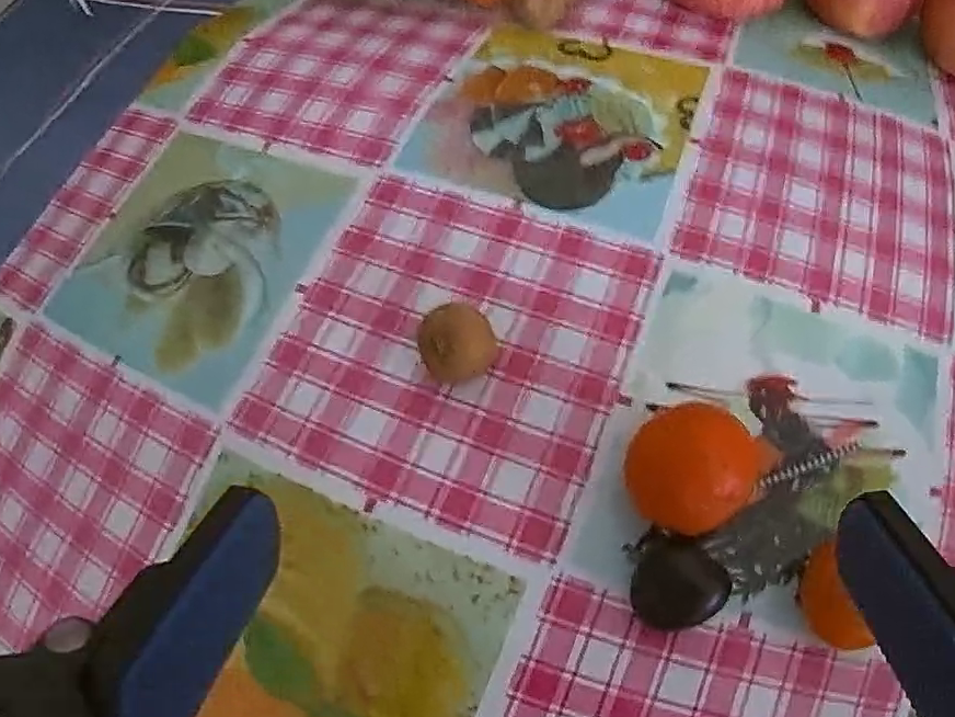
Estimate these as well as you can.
The kiwi at (456, 341) and the checked tablecloth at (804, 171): distance? Round it. 17 cm
would the kiwi be more than 4 cm across
(yes/no) no
distance from camera to the checked tablecloth? Round it. 28 cm
